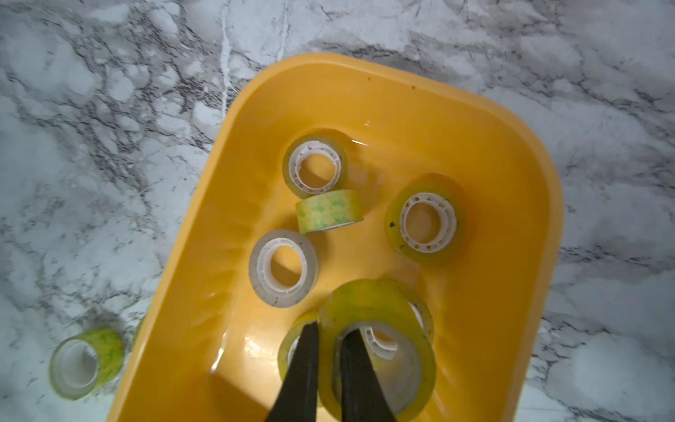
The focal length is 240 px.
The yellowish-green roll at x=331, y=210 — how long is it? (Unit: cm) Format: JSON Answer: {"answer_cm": 4.2}
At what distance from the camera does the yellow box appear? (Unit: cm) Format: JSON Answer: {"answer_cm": 14.1}
